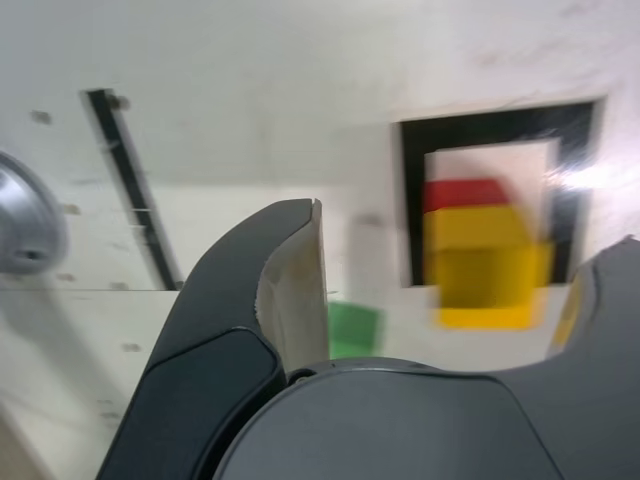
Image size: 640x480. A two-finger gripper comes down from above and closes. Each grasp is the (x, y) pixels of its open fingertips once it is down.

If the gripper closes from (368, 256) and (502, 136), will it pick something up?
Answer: No

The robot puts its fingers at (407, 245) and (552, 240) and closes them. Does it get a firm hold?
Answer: Yes

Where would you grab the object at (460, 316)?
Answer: [[408, 253], [551, 252]]

